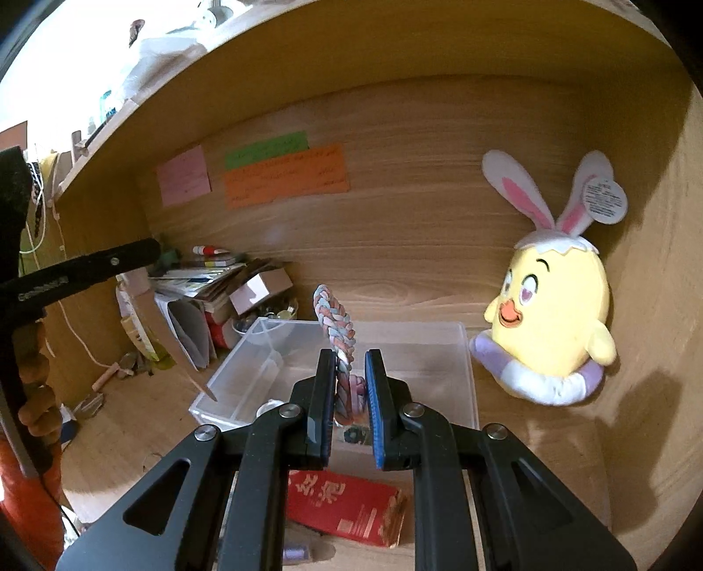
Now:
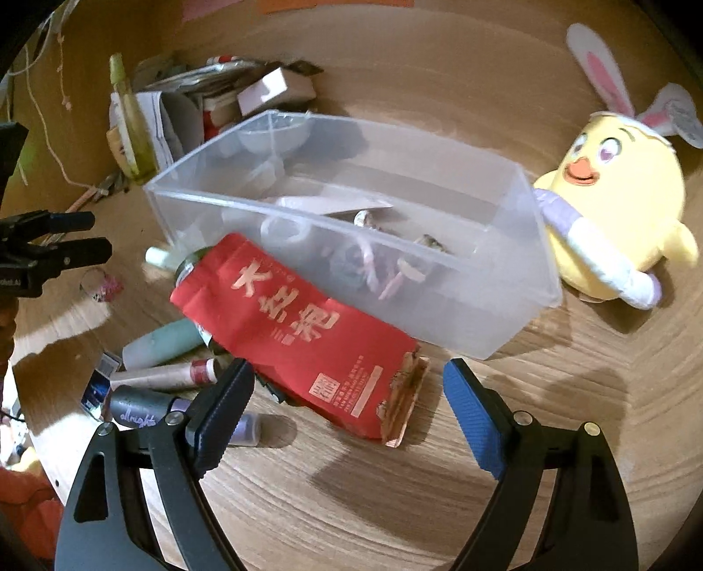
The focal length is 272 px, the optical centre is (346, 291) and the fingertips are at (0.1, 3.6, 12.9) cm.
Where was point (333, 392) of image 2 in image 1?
[350, 527]
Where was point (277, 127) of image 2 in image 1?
[270, 328]
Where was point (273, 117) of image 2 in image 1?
[266, 324]
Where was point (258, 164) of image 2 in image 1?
[263, 360]
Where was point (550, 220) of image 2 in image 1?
[487, 370]
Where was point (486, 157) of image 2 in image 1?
[434, 325]
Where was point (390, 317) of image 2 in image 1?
[376, 477]
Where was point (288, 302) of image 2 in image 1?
[313, 483]
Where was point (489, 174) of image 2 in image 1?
[439, 337]
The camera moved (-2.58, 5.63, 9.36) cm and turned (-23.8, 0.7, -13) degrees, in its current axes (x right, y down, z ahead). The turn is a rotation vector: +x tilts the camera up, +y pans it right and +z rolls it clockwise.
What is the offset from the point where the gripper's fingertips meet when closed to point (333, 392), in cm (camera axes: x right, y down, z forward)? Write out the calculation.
Match in image 1: (350, 527)
Lens distortion: too large to triangulate
Depth by eye ~ 11.4 cm
Right of the camera ~ -0.6 cm
Down from the camera ~ 4.4 cm
Offset = (right, down, depth) - fingertips = (-0.6, 4.4, 11.4) - (0.1, 3.6, 12.9) = (-0.7, 0.8, -1.5) cm
Would the fingertips close on that exact spot? yes
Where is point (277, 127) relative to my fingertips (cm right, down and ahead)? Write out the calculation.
Match in image 1: (270, 328)
Lens distortion: too large to triangulate
Depth by eye ~ 24.0 cm
Right of the camera ~ -7.2 cm
Down from the camera ~ -17.3 cm
Offset = (right, down, depth) - fingertips = (-7.2, -17.3, 24.0) - (0.1, 3.6, 12.9) = (-7.3, -20.9, 11.1) cm
Would the fingertips close on that exact spot? no
